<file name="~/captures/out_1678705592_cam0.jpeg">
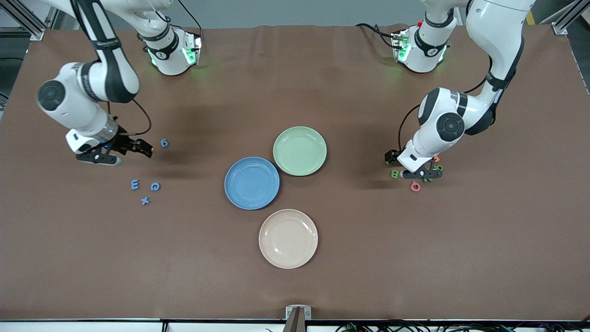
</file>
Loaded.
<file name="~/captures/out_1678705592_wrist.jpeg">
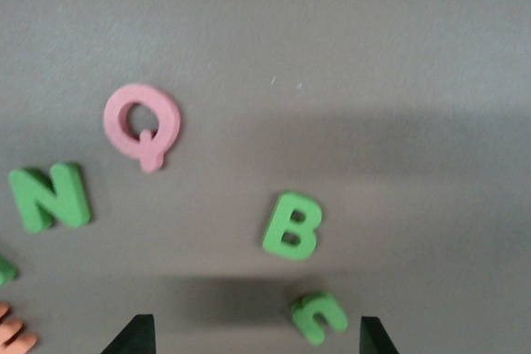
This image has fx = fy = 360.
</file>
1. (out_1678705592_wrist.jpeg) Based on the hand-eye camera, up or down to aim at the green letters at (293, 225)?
Up.
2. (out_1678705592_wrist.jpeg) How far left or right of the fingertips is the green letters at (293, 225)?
0.017 m right.
